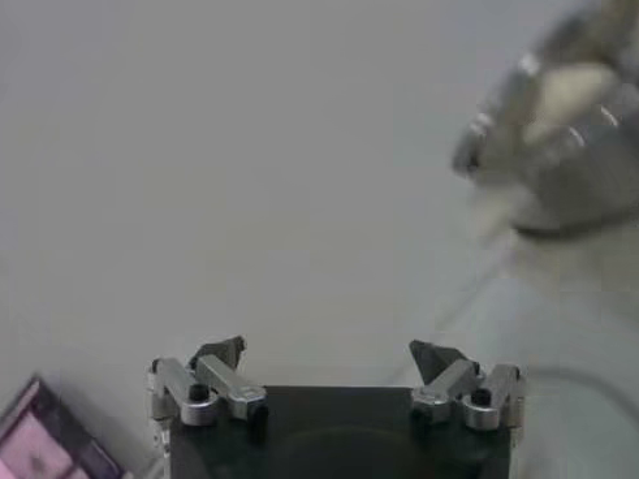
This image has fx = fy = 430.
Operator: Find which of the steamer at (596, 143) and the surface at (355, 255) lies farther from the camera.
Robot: surface at (355, 255)
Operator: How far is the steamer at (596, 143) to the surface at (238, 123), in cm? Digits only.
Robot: 50.6
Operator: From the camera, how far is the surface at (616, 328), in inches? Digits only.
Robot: 15.8
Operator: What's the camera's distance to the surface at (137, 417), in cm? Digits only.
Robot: 73.5
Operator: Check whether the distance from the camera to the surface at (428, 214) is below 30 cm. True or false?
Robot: false
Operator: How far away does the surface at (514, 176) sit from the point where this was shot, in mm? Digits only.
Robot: 277
